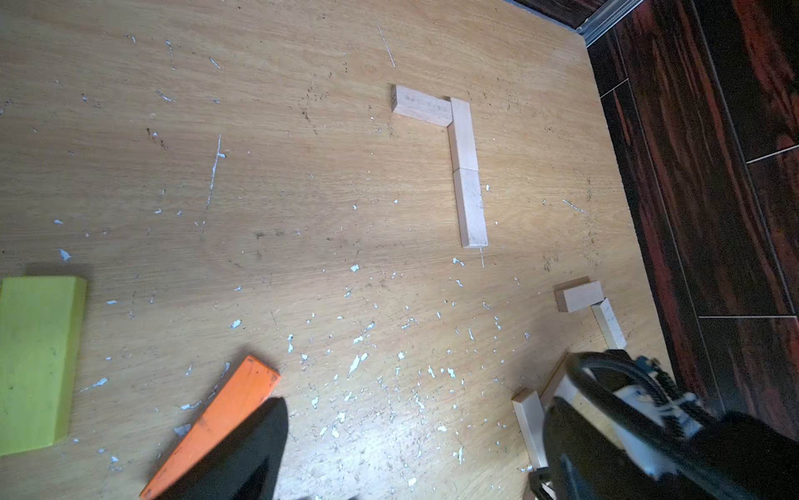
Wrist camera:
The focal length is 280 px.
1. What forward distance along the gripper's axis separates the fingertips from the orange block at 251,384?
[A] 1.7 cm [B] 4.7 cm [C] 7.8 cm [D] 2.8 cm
C
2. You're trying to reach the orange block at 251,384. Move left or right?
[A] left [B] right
A
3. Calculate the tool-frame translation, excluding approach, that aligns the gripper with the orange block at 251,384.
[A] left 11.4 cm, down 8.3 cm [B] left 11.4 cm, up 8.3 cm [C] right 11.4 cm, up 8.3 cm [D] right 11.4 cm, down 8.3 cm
A
